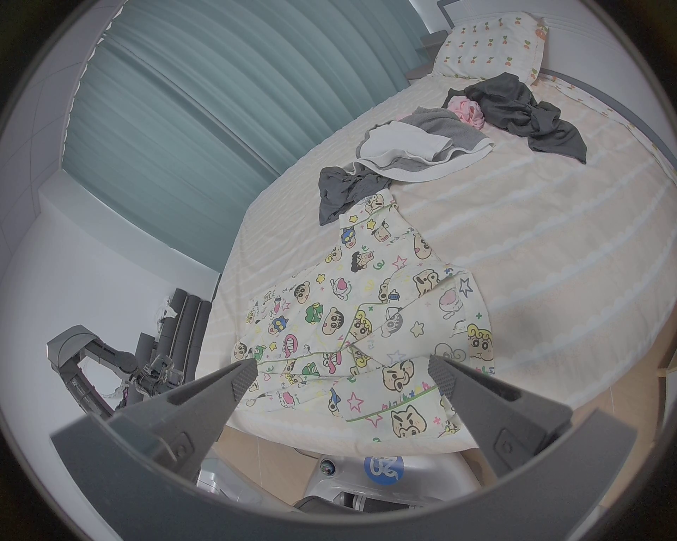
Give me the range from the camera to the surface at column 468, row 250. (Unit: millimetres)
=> I'd estimate 247mm.
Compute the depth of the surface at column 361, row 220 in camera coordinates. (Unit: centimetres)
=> That's 40.6cm.
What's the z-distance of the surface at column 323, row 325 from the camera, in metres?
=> Roughly 0.340m.
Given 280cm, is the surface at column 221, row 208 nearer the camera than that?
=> yep
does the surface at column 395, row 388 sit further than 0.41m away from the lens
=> nope
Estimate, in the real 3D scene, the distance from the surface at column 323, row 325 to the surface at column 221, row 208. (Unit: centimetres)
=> About 186.9cm.
